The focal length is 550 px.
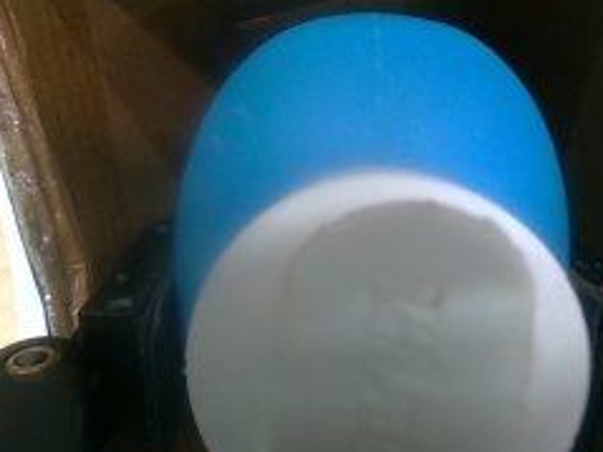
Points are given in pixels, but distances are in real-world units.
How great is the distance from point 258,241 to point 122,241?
0.033 m

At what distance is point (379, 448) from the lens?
0.205 feet

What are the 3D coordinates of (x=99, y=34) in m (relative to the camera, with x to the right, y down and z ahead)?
(-0.038, -0.036, 0.103)

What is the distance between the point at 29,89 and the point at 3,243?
239mm

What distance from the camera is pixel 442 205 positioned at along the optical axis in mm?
58

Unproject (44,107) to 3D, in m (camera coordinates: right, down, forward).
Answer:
(-0.038, -0.018, 0.081)

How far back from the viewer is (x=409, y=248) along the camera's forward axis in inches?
2.32

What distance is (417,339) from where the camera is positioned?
0.060 meters

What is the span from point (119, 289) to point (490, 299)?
0.154ft

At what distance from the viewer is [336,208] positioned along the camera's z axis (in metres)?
0.059

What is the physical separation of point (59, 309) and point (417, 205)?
0.156 ft

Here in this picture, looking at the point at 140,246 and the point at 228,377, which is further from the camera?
the point at 140,246

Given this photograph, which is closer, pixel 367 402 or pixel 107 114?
pixel 367 402

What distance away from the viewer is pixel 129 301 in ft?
0.232

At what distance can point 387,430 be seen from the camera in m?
0.062

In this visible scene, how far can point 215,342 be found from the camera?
62 mm

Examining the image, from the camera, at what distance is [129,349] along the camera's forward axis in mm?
69

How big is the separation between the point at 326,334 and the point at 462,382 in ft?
0.053

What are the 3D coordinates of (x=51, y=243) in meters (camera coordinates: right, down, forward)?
(-0.033, 0.002, 0.072)

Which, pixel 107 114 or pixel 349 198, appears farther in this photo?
pixel 107 114

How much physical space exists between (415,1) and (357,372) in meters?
0.198
